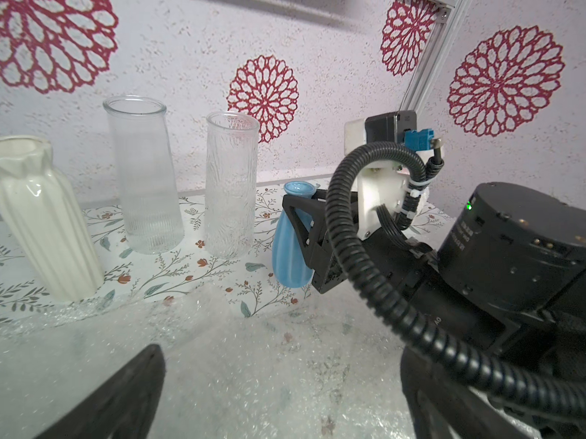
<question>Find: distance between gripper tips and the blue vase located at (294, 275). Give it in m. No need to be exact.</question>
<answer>0.21 metres.</answer>
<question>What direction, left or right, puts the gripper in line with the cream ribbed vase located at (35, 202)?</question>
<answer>Left.</answer>
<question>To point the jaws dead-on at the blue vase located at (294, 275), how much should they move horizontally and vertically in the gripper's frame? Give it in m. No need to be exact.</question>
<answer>Right 0.01 metres, down 0.11 metres.</answer>
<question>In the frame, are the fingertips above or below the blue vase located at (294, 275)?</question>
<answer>Below.</answer>
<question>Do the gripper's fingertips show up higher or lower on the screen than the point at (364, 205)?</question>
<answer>Lower.</answer>
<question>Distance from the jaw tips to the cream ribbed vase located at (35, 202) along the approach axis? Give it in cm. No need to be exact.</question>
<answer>14 centimetres.</answer>
